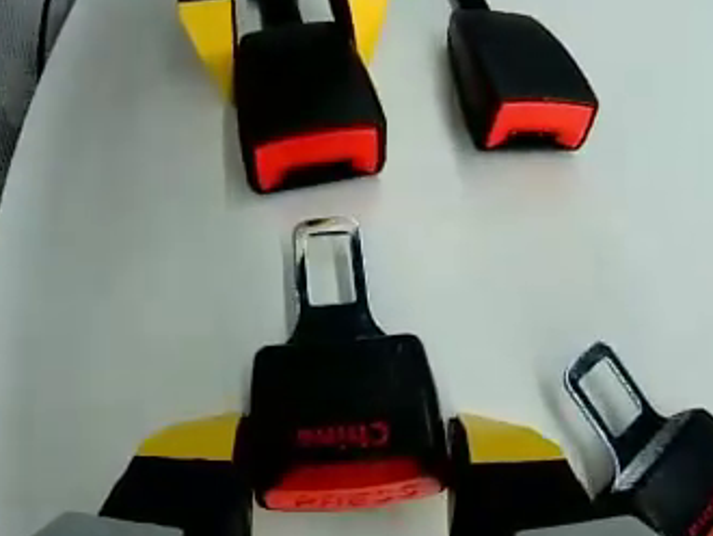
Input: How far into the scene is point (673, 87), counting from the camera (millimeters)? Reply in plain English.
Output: The distance from the camera to point (673, 87) is 214 millimeters.
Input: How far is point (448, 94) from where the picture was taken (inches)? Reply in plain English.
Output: Point (448, 94) sits 7.7 inches from the camera.
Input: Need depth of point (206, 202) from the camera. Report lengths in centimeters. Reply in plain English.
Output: From the viewpoint of this photo, point (206, 202) is 16.6 centimeters away.
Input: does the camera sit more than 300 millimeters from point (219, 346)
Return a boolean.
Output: false
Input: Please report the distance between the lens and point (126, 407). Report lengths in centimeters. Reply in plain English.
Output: Measured from the camera, point (126, 407) is 13.2 centimeters away.
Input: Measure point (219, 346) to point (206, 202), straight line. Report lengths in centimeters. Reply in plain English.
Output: The 3D distance between point (219, 346) and point (206, 202) comes to 5.7 centimeters.
